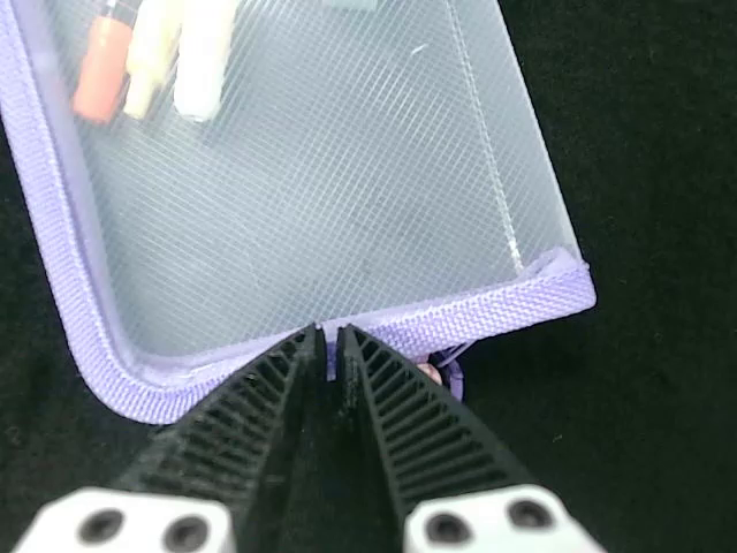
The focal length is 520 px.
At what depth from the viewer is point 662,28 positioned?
182 mm

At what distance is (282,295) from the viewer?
0.493ft

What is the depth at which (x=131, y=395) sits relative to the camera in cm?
12.9

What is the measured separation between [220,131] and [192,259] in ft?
0.126

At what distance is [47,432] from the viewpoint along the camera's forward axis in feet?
0.531

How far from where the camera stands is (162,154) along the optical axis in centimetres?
15.1

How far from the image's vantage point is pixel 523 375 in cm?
16.8

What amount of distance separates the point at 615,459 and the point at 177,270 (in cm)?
14.9

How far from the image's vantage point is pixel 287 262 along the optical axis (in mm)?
151

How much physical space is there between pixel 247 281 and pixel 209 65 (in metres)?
0.066

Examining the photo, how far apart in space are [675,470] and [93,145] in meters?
0.207

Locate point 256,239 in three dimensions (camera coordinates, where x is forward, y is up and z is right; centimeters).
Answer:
(15.1, 1.0, -3.1)

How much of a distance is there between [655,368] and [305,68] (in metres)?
0.147

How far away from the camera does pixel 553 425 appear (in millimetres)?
169

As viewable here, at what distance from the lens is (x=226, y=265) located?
15.0cm

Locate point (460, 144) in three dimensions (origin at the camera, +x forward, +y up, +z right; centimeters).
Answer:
(15.9, 3.9, 3.0)

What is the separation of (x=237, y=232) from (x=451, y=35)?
93mm

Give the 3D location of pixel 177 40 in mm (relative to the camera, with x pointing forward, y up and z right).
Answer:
(155, 69, -55)
